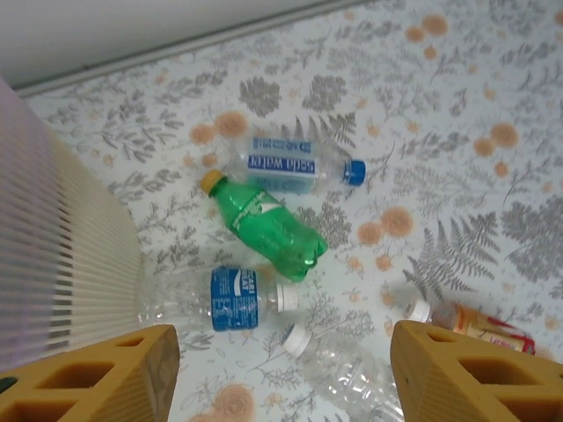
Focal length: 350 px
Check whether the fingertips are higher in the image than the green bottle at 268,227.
no
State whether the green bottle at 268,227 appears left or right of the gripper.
left
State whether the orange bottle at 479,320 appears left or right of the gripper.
right
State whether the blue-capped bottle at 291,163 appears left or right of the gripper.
right
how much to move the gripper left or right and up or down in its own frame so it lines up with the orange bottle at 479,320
right 8 in / down 7 in
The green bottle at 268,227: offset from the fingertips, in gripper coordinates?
left 1 in / down 4 in / forward 10 in
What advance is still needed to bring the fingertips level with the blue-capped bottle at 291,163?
12 in
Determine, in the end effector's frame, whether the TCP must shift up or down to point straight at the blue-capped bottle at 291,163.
down
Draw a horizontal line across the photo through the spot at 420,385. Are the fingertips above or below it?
above
